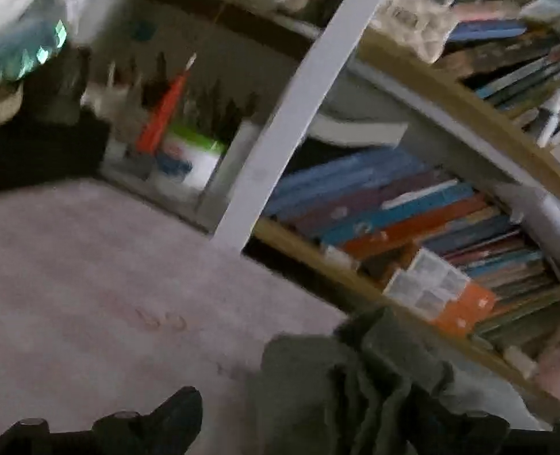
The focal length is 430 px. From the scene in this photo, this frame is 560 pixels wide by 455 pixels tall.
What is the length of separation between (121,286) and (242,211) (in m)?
0.237

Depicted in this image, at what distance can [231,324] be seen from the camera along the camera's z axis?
34.3 cm

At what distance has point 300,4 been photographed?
51.2cm

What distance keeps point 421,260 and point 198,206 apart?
0.314 metres

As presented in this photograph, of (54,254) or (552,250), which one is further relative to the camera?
(552,250)

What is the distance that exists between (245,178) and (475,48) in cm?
38.1

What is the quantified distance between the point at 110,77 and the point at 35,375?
0.615 m

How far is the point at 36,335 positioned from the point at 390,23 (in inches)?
19.82

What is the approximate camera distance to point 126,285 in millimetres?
312

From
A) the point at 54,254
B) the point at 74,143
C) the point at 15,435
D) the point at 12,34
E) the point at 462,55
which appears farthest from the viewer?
the point at 462,55

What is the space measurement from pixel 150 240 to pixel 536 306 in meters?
0.576

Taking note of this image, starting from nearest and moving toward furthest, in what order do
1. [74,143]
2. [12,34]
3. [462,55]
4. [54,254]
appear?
1. [54,254]
2. [12,34]
3. [74,143]
4. [462,55]

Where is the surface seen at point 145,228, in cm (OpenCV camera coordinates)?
(-14.3, -0.2, 44.4)

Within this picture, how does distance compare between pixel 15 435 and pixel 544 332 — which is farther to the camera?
pixel 544 332

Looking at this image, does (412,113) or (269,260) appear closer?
(269,260)

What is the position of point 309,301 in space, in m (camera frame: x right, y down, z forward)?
(0.035, 0.086, 0.496)

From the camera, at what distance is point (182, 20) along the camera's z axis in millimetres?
770

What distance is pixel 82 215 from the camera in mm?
387

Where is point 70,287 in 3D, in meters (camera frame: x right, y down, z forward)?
(-0.143, 0.037, 0.266)

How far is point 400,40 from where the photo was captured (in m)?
0.493

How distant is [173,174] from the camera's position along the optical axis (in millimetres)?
579

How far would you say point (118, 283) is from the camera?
30.8cm

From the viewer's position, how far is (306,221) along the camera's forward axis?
601 mm
